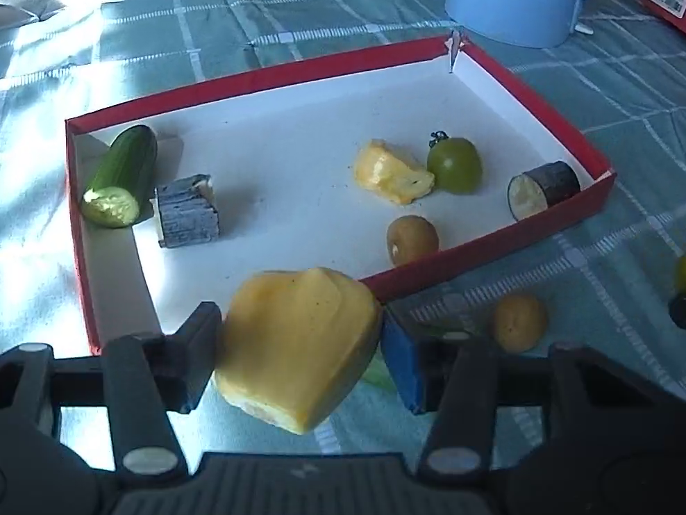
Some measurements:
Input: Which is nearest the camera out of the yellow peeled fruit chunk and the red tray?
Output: It looks like the yellow peeled fruit chunk is nearer.
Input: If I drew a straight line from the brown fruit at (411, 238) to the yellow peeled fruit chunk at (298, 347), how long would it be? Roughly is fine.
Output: Roughly 5 inches in a straight line.
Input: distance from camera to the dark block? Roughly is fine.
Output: About 10 inches.
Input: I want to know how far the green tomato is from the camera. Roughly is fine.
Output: Maybe 12 inches.
